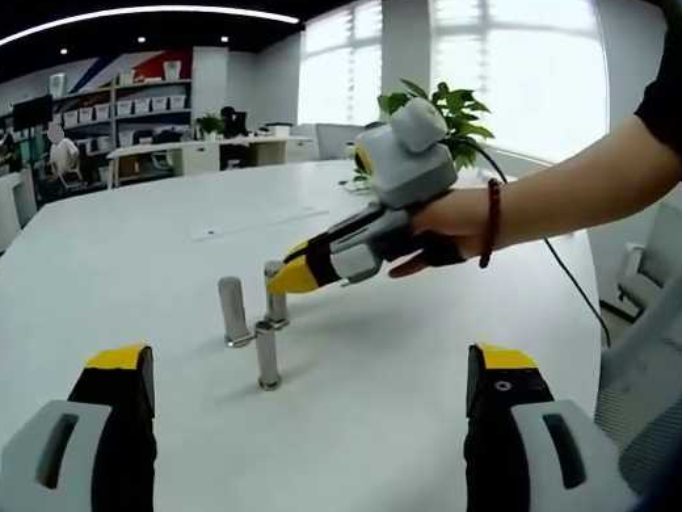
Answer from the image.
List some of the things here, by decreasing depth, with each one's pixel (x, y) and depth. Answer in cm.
1. white storage bin: [177, 103], 447.3 cm
2. white storage bin: [101, 112], 368.0 cm
3. green potted plant: [210, 125], 315.6 cm
4. white desk: [190, 158], 271.8 cm
5. green potted plant: [458, 108], 69.3 cm
6. silver metal cylinder: [277, 313], 25.9 cm
7. silver metal cylinder: [238, 335], 23.2 cm
8. silver metal cylinder: [269, 378], 18.9 cm

